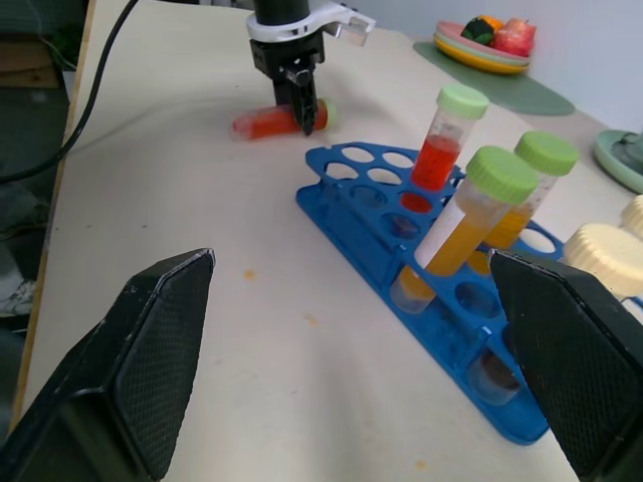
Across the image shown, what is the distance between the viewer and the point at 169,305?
0.07 meters

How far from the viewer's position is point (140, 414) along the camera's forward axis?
6.1 centimetres

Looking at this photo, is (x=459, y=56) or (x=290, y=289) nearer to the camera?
(x=290, y=289)

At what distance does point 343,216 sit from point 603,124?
604mm

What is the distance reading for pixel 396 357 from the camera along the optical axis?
0.25 m

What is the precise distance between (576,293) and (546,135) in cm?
20.2

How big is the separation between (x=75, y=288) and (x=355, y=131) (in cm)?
32.1

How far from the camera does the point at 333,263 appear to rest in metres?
0.30

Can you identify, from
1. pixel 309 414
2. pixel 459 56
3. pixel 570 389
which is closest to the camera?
pixel 570 389

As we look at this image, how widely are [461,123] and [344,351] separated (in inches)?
6.66

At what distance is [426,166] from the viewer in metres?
0.30

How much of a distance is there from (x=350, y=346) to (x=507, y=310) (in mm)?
168

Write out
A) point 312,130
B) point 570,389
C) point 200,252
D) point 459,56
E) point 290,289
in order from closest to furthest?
1. point 570,389
2. point 200,252
3. point 290,289
4. point 312,130
5. point 459,56

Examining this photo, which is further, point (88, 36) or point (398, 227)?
point (88, 36)

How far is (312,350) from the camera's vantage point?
24.5cm

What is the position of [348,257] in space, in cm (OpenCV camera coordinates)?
(2.4, 1.2, 30.0)

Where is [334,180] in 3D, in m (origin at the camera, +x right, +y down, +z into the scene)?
(0.013, -0.046, 0.298)

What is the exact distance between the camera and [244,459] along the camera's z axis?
0.19 metres

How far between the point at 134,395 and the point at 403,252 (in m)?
0.21

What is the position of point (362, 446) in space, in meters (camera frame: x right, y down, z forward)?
(0.024, 0.108, 0.207)

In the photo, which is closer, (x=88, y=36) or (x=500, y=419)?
(x=500, y=419)

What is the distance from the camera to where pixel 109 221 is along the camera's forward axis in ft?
0.95

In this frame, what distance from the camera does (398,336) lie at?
0.866 ft
